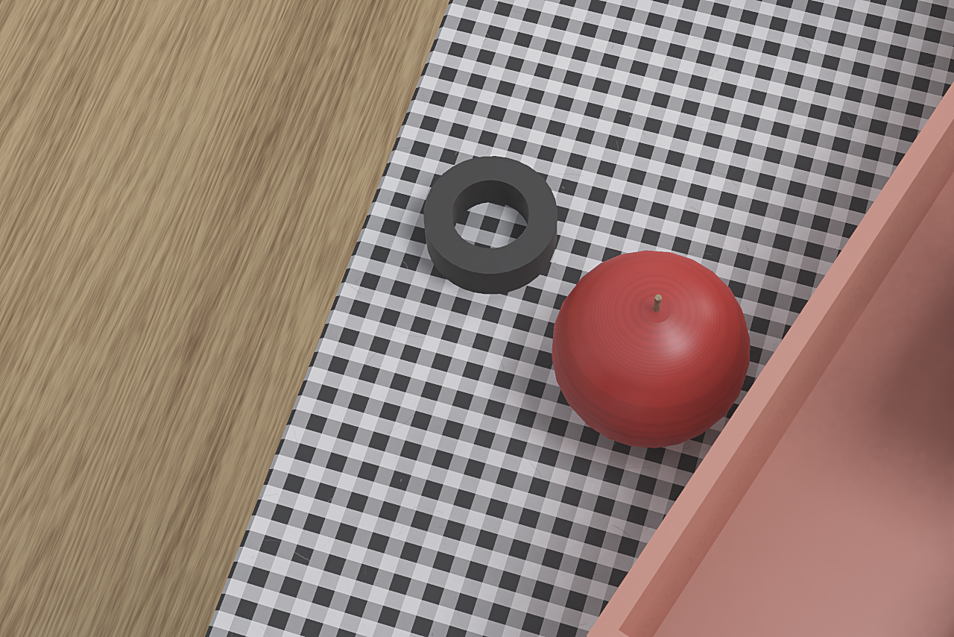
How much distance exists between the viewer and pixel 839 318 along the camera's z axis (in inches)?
24.98

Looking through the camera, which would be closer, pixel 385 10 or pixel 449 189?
pixel 449 189

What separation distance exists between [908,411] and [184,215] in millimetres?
858

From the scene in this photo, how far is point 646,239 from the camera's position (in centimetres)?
73.0

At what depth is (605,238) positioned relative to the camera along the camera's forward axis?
731 millimetres

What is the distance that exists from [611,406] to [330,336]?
5.27 inches

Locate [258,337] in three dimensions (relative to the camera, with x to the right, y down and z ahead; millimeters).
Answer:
(-174, 15, 1383)

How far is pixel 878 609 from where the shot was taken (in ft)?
2.154

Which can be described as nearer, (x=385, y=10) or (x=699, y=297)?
(x=699, y=297)

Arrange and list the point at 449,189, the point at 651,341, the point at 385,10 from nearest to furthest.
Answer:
the point at 651,341 → the point at 449,189 → the point at 385,10

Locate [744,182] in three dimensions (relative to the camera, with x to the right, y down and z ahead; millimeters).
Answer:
(114, -58, 740)

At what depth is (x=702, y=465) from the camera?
0.559 m

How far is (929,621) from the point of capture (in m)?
0.654

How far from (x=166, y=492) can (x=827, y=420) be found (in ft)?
2.453

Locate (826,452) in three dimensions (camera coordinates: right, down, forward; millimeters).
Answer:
(138, 53, 684)

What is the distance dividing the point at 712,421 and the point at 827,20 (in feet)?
0.719

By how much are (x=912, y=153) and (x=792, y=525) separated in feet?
0.510

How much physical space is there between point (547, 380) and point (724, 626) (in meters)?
0.122

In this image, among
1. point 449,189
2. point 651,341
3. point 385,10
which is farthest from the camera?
point 385,10

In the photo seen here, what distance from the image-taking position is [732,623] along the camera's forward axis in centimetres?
65.6

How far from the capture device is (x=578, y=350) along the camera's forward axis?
646mm

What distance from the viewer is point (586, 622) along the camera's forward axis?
0.660m
